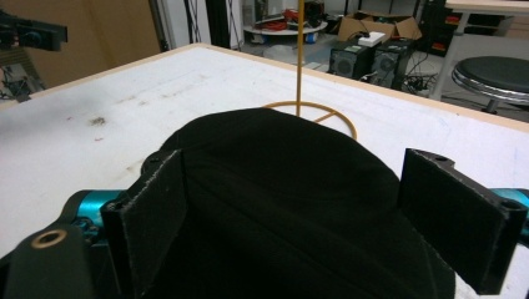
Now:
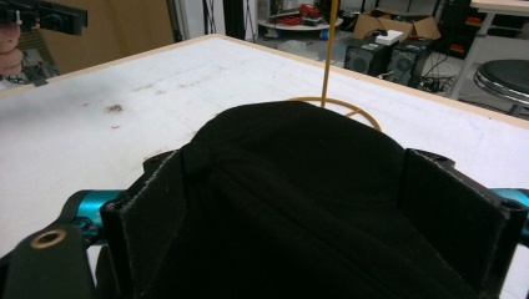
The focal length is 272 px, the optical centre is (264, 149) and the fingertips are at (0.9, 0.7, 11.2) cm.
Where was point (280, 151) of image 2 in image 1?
[244, 155]
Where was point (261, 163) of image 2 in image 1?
[224, 167]
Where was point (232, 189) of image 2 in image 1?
[194, 192]
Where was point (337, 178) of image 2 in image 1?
[300, 178]
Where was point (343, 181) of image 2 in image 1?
[306, 180]
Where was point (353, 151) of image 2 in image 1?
[315, 152]
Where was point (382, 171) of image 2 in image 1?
[343, 169]
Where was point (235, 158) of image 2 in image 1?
[198, 164]
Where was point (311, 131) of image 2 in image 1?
[274, 135]
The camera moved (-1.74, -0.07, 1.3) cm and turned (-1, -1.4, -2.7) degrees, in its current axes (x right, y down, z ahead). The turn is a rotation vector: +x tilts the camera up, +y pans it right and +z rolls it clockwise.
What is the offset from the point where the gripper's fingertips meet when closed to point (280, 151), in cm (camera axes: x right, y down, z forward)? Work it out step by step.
Match in image 1: (244, 155)
Lens distortion: small
With the camera's turn undone = (244, 155) rotated by (1, 1.4, 2.7) degrees = (251, 149)
Disparity in x = 251 - 280 = -29 px
Pixels from centre = 251 - 264 = -13 px
Depth = (focal length × move right - pixels from centre × move ahead) / disparity = (272 × (-1.74) - (-13) × 1.3) / (-29) = (-473.28 - (-16.9)) / (-29) = -456.38 / (-29) = 15.7 cm
Right of the camera = (x - centre x) × depth / focal length = (280 - 264) × 15.7 / 272 = 0.9 cm
Down from the camera = (y - centre y) × depth / focal length = (151 - 149) × 15.7 / 272 = 0.1 cm
From the fingertips = (right, down, depth) - fingertips = (0.9, 0.1, 15.7) - (0.9, 0.7, 11.2) = (0.0, -0.6, 4.5) cm
Between the fingers? no
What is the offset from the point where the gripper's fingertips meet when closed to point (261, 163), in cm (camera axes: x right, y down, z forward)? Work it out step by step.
Match in image 1: (224, 167)
Lens distortion: small
With the camera's turn undone = (224, 167) rotated by (1, 1.4, 2.7) degrees = (230, 160)
Disparity in x = 230 - 261 = -31 px
Pixels from centre = 230 - 264 = -34 px
Depth = (focal length × move right - pixels from centre × move ahead) / disparity = (272 × (-1.74) - (-34) × 1.3) / (-31) = (-473.28 - (-44.2)) / (-31) = -429.08 / (-31) = 13.8 cm
Right of the camera = (x - centre x) × depth / focal length = (261 - 264) × 13.8 / 272 = -0.2 cm
Down from the camera = (y - centre y) × depth / focal length = (163 - 149) × 13.8 / 272 = 0.7 cm
From the fingertips = (right, down, depth) - fingertips = (-0.2, 0.7, 13.8) - (0.9, 0.7, 11.2) = (-1.1, 0.0, 2.6) cm
Between the fingers? no
